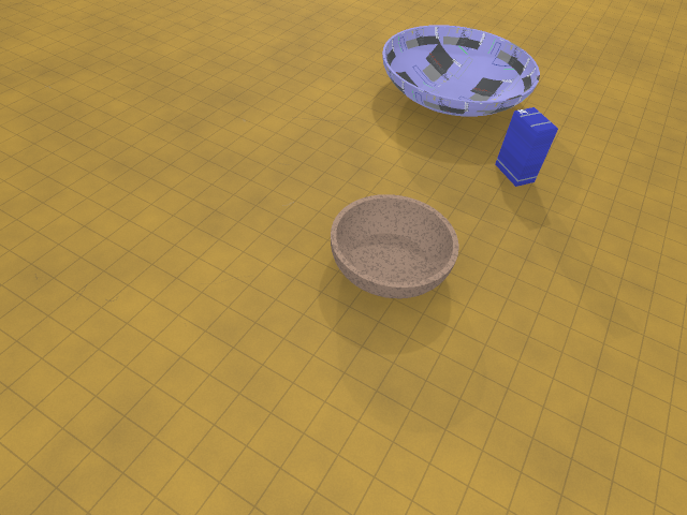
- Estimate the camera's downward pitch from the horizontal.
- 48 degrees
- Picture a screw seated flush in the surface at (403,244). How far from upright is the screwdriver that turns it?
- 0 degrees
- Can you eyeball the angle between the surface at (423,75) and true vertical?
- 64 degrees
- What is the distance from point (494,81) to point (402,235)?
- 233 mm
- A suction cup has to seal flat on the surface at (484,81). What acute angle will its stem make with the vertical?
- 28 degrees
